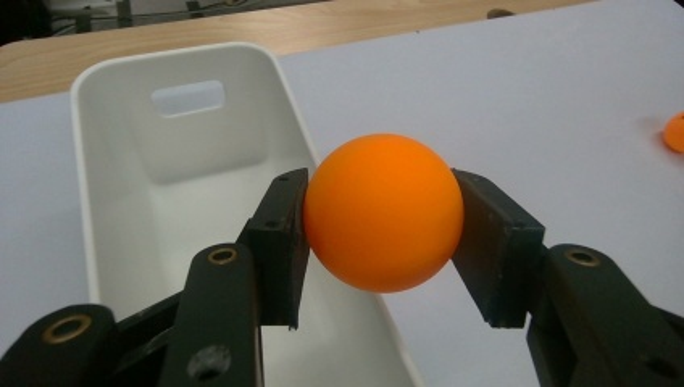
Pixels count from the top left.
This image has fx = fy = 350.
Between the spot at pixel (239,108) and the white plastic bin at (113,200), what's closest to the camera?
the white plastic bin at (113,200)

Looking at this photo, what's the depth of the spot at pixel (26,45)? A rough figure will do.
13 in

20 in — is the spot at pixel (654,299) closer than that to the camera?
yes

distance from camera to the spot at pixel (646,66)? A rough figure will do.
15 in

